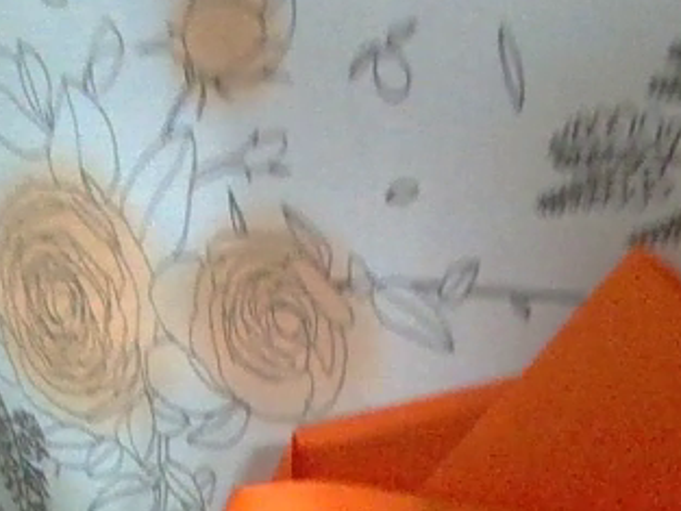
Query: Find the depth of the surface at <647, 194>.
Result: The surface at <647, 194> sits about 83mm away.
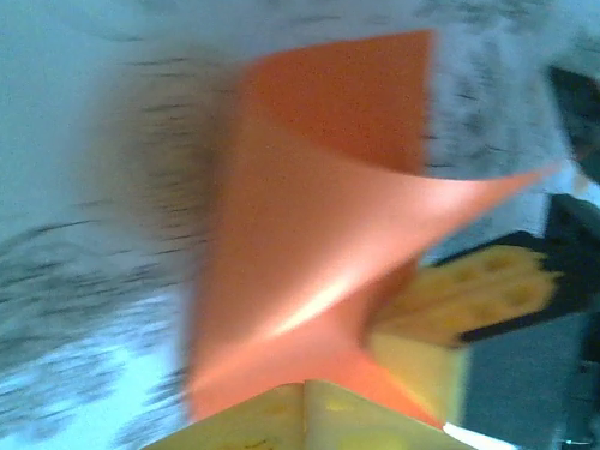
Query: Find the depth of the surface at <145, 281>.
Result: The surface at <145, 281> sits about 103mm away.
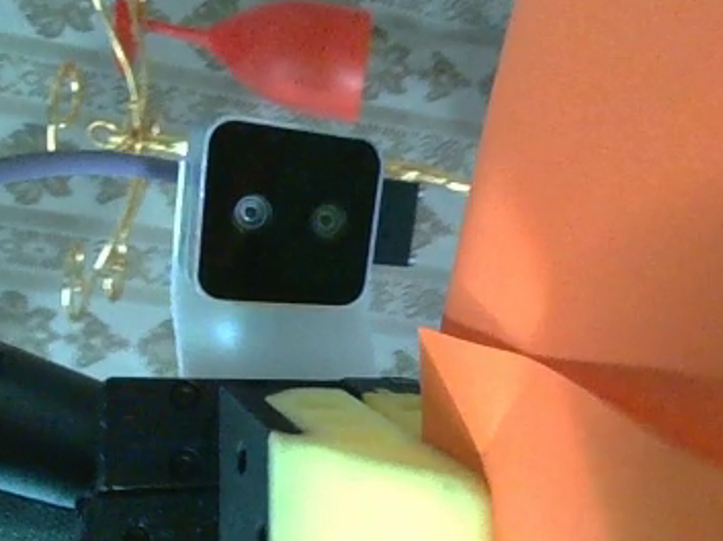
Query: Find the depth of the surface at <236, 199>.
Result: The surface at <236, 199> sits about 192mm away.
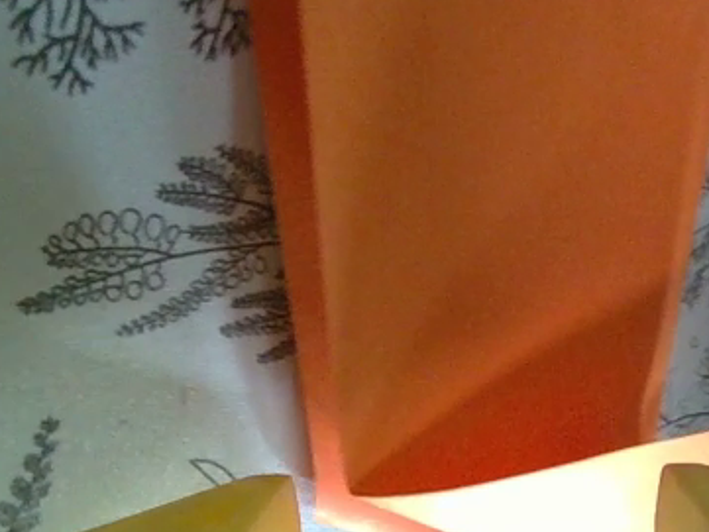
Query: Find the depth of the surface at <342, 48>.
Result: The surface at <342, 48> sits about 87mm away.
